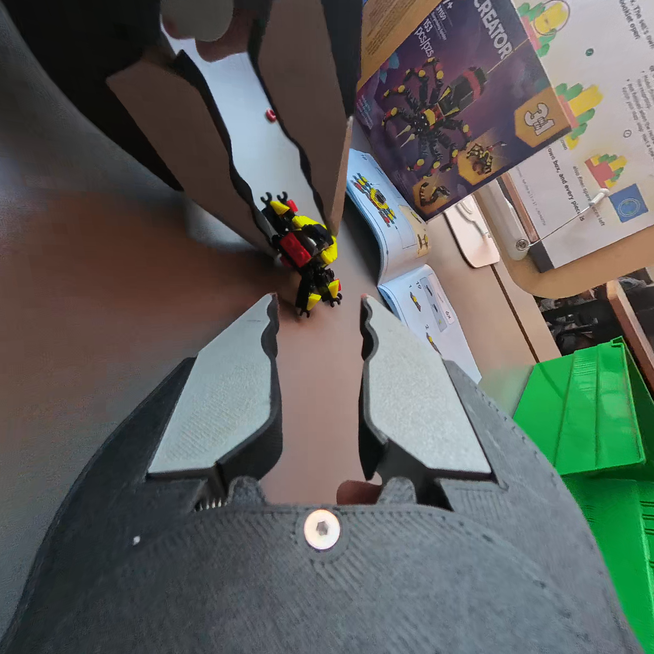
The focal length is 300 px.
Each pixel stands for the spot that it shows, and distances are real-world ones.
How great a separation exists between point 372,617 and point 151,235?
0.499 ft

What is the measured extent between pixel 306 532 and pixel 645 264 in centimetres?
43.7

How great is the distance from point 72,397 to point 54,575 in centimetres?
7.1

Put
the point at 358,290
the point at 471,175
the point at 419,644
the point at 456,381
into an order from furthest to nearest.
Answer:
1. the point at 471,175
2. the point at 358,290
3. the point at 456,381
4. the point at 419,644

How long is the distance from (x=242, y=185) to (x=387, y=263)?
13.7cm

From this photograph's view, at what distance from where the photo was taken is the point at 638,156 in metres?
0.298

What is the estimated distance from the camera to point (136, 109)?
0.098m

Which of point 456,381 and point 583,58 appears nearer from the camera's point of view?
point 456,381

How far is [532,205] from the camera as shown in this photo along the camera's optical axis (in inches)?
12.76

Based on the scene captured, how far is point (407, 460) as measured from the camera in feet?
0.217

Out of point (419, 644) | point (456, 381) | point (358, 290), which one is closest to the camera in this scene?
point (419, 644)

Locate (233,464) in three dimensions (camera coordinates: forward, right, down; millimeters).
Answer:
(65, -20, 30)

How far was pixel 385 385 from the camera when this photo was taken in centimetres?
8.4

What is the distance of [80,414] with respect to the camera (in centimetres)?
10.0

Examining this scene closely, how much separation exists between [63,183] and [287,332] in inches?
4.55

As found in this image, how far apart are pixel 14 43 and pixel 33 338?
12.9 cm

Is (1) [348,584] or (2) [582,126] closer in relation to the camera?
(1) [348,584]

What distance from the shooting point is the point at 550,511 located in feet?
0.189

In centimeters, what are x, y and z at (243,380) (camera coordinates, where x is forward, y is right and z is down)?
(8.5, -2.4, 1.5)

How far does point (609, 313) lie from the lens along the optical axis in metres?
1.535

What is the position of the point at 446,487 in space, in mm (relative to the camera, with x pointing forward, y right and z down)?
(61, 24, 32)

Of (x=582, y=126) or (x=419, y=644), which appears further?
(x=582, y=126)

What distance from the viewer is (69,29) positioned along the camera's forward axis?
80 mm
